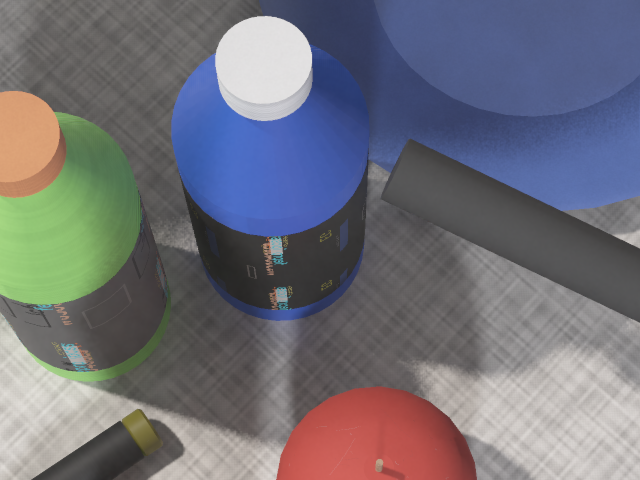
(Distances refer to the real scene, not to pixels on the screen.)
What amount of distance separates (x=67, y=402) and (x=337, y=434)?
0.418ft

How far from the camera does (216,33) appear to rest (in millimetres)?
688

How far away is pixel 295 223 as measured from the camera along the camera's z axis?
54.0 centimetres

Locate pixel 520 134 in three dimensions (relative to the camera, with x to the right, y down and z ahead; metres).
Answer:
(0.083, -0.044, 0.662)

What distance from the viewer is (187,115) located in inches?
21.06

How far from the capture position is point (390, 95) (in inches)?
26.22

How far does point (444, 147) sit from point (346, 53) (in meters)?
0.059

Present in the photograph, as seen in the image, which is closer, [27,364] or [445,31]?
[27,364]

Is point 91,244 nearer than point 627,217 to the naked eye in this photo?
Yes

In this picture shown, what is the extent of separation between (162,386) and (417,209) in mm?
167

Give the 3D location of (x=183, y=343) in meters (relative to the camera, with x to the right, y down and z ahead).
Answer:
(-0.055, 0.041, 0.642)

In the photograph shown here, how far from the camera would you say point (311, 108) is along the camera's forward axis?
1.690 ft

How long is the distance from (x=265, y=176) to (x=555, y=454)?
0.183 metres

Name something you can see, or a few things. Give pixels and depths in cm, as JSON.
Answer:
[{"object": "bottle", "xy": [274, 170], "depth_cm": 52.1}]

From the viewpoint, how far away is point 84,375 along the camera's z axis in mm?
628

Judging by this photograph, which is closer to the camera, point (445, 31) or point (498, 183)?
point (498, 183)

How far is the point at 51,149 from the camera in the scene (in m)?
0.483

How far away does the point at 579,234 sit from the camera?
51.3cm
